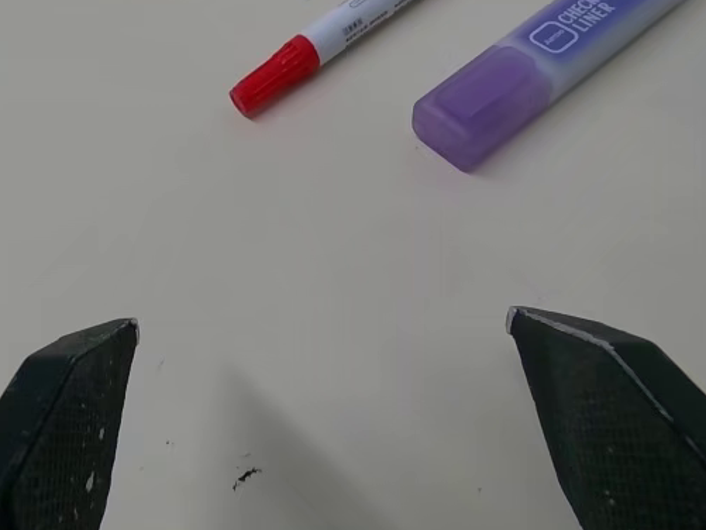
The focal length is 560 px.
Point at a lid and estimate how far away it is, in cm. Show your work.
Position in the image: (493, 97)
Edge pixels: (431, 147), (533, 61)
Span in pixels = sqrt((533 - 431)**2 + (147 - 61)**2) = 133 px
True span ~ 3.7 cm
Depth = focal length * true span / span in pixels = 560 * 3.7 / 133 = 15.6 cm
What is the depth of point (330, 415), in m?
0.14
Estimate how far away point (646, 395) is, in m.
0.07
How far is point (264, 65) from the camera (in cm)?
18.0
